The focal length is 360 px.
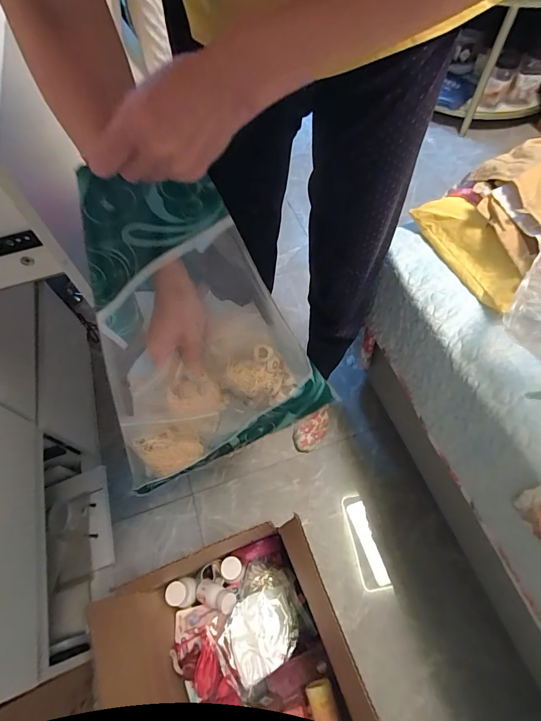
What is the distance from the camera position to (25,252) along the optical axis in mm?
416

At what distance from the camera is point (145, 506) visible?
2.968 ft

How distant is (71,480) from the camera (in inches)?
33.68

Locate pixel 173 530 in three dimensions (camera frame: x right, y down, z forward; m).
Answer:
(-0.233, 0.408, 0.874)

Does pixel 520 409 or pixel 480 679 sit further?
pixel 480 679

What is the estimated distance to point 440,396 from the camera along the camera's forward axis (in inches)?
22.87

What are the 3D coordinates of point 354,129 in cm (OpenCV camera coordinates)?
(10.0, -27.2, 43.0)

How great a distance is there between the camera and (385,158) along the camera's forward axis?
1.391 feet

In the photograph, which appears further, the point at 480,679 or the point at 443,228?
the point at 480,679

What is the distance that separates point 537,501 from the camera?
42.7 cm

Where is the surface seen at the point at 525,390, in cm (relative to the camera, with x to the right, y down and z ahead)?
(32.9, 3.9, 46.9)

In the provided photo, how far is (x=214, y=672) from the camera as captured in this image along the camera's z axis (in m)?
0.618

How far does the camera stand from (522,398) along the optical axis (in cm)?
46.7

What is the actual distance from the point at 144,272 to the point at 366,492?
763 mm

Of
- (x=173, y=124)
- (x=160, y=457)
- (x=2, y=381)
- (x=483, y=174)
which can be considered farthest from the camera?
(x=2, y=381)

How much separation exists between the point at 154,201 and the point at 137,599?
60.9cm

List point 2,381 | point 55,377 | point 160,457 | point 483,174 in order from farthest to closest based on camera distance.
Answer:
point 55,377
point 2,381
point 483,174
point 160,457

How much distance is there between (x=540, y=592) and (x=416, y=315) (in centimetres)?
41.1

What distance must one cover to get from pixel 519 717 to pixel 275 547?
19.20 inches

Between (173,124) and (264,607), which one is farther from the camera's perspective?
(264,607)

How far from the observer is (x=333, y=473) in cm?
91.4

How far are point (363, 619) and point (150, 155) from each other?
91.6 centimetres

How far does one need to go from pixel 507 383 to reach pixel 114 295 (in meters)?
0.488
